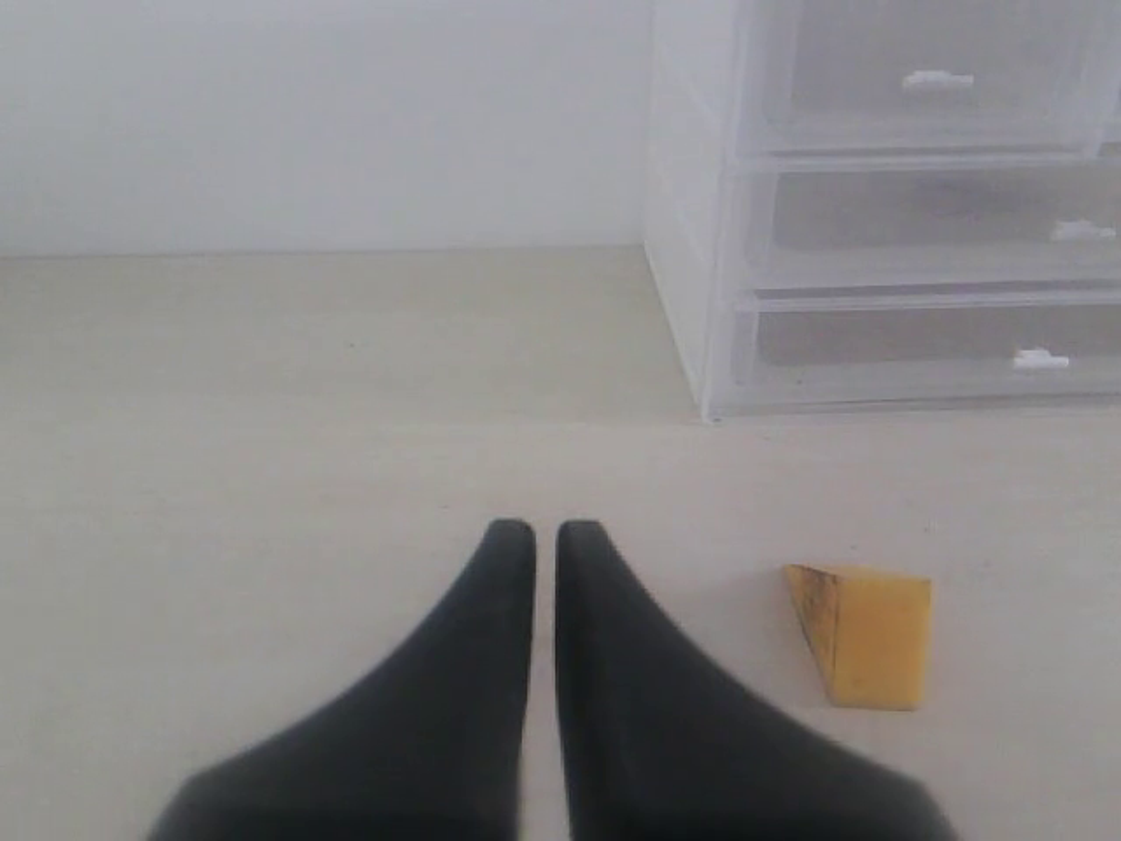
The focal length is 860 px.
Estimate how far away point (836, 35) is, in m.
0.388
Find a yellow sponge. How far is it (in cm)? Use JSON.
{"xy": [866, 633], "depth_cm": 31.8}
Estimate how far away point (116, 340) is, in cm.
56.4
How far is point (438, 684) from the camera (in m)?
0.073
